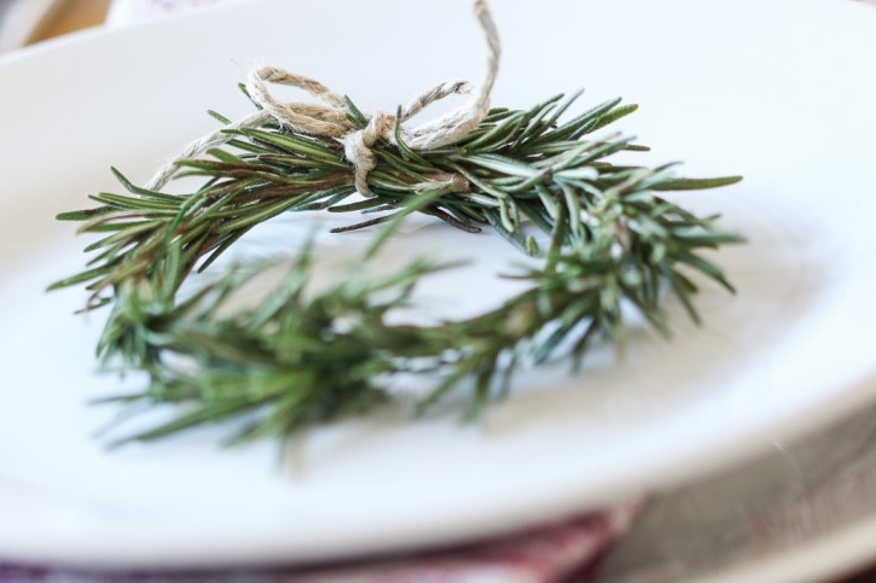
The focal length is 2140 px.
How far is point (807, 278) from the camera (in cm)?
35.2
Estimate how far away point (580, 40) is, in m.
0.435
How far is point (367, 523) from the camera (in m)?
0.289
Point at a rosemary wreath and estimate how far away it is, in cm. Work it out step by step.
Pixel: (351, 313)
Edge pixels: (48, 287), (736, 179)
Size in the image = √((736 − 48)² + (287 − 179)²) = 696 px
True size ≈ 11.4 cm
Depth = focal length × true size ÷ size in the image = 2140 × 11.4 ÷ 696 = 35.1 cm
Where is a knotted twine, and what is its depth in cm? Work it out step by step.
Pixel: (343, 122)
Edge pixels: (148, 184), (492, 89)
Size in the image = √((492 − 148)² + (184 − 89)²) = 357 px
True size ≈ 6.4 cm
Depth = focal length × true size ÷ size in the image = 2140 × 6.4 ÷ 357 = 38.4 cm
